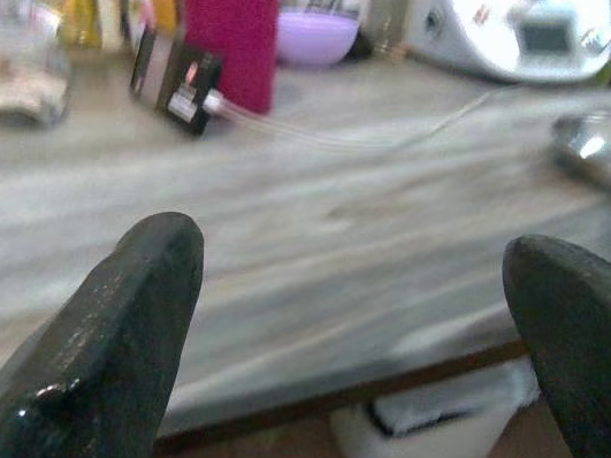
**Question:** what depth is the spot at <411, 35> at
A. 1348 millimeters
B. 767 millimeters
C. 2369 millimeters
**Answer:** B

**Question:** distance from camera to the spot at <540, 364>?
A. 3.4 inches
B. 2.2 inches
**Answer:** A

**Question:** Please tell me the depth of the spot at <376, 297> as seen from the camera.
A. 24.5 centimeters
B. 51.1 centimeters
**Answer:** A

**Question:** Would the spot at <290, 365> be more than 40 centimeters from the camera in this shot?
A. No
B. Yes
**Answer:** A

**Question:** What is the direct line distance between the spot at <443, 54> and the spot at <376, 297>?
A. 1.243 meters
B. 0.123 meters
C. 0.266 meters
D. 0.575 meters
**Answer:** D

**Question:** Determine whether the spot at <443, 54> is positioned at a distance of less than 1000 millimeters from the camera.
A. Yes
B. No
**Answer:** A

